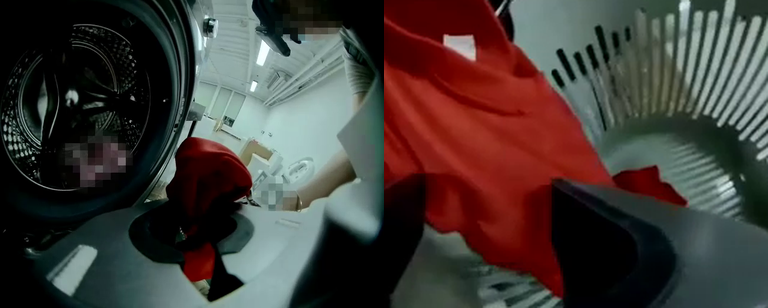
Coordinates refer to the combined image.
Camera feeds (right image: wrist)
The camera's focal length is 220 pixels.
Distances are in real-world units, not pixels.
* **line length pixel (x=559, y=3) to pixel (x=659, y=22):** 9.8 centimetres
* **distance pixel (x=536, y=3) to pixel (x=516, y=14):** 1.8 centimetres
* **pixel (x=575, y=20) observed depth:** 15.7 centimetres
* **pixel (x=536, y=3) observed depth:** 12.9 centimetres
